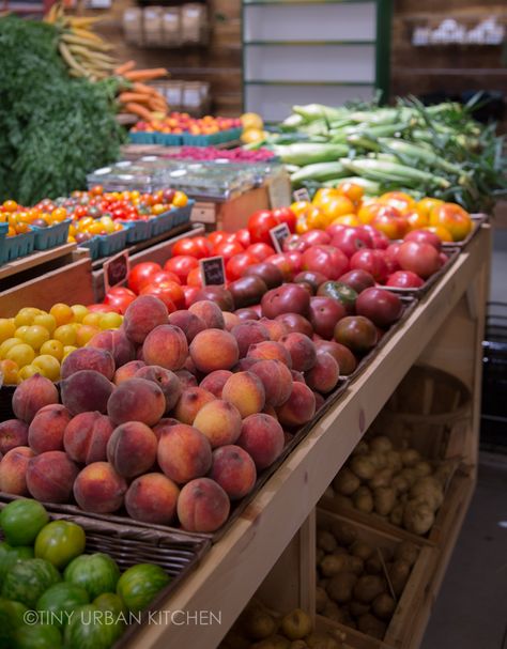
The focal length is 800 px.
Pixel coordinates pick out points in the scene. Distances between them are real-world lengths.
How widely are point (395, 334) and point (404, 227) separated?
0.91 m

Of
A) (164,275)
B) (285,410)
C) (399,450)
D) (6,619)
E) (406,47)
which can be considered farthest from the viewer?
(406,47)

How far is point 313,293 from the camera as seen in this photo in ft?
6.77

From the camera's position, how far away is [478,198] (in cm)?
368

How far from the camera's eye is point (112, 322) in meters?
1.82

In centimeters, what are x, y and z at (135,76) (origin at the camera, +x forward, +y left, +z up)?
(555, 82, 172)

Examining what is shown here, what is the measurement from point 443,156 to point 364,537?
209 centimetres

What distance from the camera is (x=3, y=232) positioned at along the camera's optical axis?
6.57 ft

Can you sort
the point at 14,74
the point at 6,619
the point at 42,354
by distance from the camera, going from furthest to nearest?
the point at 14,74
the point at 42,354
the point at 6,619

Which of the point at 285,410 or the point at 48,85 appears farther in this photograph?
the point at 48,85

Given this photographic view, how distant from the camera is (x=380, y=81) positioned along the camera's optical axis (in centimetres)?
688

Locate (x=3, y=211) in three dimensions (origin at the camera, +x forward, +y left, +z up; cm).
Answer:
(232, 72, 33)

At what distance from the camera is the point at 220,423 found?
47.6 inches

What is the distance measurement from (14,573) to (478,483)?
2476mm

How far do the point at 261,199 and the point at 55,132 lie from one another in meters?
1.23

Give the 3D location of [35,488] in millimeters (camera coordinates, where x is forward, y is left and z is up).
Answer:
(1202, 326, -245)

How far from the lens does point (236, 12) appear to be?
7.49 meters

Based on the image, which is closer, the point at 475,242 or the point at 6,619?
the point at 6,619

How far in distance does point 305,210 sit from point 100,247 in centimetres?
85

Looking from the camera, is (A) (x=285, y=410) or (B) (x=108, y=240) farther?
(B) (x=108, y=240)

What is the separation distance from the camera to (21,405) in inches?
52.2

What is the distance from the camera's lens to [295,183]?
3.86 meters

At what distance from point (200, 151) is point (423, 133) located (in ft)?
3.75
